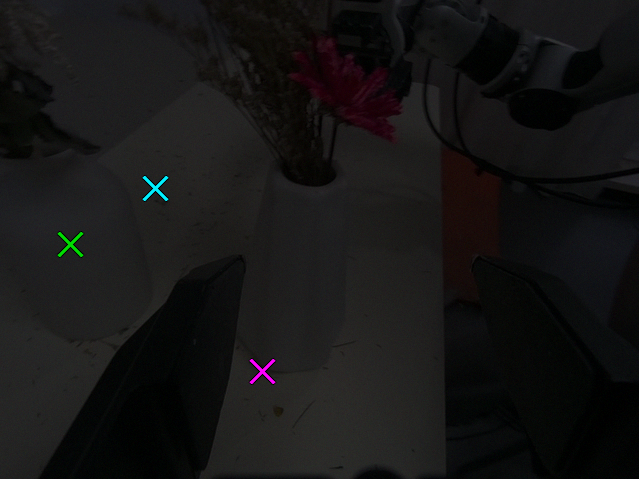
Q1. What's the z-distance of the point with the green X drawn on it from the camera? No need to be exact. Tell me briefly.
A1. About 22cm from the camera.

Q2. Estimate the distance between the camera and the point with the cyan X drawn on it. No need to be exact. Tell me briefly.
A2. I'd estimate 40cm.

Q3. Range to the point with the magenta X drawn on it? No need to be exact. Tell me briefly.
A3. 27cm or so.

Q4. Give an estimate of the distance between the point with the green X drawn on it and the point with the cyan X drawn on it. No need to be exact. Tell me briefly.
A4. It comes to 20cm.

